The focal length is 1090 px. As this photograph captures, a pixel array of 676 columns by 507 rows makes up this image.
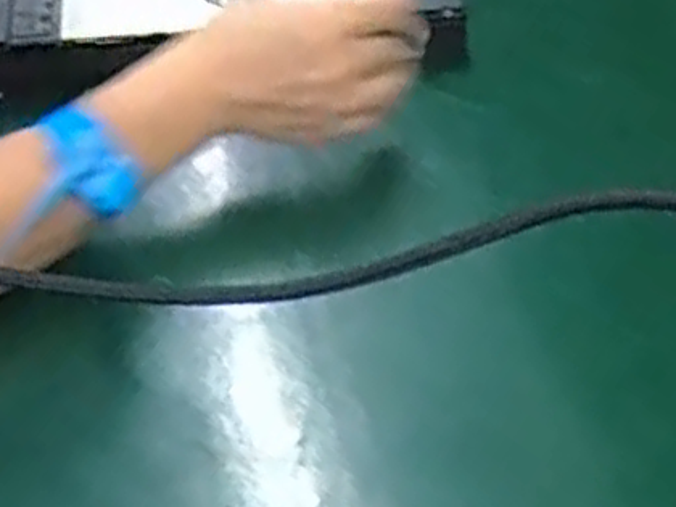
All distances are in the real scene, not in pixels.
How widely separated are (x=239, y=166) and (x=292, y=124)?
0.043 metres

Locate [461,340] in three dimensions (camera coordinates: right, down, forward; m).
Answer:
(0.056, 0.039, 0.506)

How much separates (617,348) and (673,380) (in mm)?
27

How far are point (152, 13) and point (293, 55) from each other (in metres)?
0.135

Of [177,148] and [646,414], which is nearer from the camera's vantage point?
[177,148]

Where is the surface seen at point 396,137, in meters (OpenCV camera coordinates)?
(0.028, -0.057, 0.534)

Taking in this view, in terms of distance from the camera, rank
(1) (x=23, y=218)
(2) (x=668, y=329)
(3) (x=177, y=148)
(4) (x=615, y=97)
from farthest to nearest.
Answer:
(4) (x=615, y=97) → (2) (x=668, y=329) → (3) (x=177, y=148) → (1) (x=23, y=218)

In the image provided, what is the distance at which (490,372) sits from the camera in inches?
20.04

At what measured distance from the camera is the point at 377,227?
1.704ft

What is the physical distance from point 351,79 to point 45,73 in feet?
0.537

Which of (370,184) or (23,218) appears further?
(370,184)

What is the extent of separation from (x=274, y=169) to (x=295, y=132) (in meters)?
0.041

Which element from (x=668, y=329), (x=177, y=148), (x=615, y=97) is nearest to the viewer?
(x=177, y=148)

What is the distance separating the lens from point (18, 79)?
522mm

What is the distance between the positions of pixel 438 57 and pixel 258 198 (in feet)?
0.410

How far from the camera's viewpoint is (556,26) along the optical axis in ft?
1.940

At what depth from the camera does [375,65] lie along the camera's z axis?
46.2cm

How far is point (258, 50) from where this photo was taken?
43.0 centimetres

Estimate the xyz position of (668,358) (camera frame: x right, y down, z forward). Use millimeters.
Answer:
(145, 46, 495)

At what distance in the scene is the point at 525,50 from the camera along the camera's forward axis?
0.574 metres

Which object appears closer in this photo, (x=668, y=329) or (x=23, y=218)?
(x=23, y=218)

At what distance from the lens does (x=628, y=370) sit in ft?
1.641

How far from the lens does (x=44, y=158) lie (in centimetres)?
40.6
